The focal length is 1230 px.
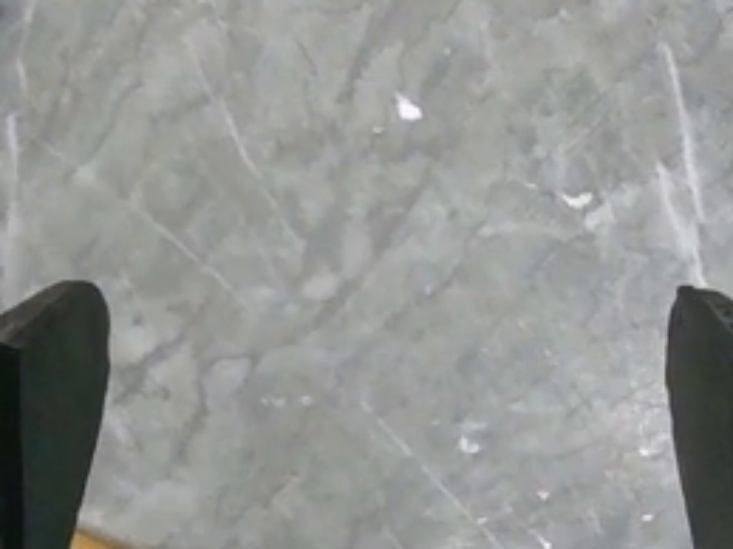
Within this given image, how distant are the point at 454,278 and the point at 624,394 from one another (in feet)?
0.132

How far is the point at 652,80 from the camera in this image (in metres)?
0.206

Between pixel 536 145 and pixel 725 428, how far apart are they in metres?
0.111

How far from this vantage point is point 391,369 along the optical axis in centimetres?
26.4

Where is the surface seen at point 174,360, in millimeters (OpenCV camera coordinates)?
(-44, 20, 293)

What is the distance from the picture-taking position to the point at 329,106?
0.239 meters

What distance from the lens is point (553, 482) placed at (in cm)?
25.9

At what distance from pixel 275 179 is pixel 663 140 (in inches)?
3.24

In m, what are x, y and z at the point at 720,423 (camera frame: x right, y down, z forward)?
(0.034, 0.014, 0.119)

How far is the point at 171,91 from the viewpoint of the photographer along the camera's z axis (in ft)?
0.835

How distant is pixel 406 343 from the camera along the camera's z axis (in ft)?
0.848

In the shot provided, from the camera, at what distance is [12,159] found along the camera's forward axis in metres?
0.286

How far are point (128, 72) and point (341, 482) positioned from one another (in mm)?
105

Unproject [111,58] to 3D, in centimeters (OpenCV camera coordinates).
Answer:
(-5.3, -4.6, 25.7)

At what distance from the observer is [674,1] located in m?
0.197

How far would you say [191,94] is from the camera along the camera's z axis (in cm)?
25.2
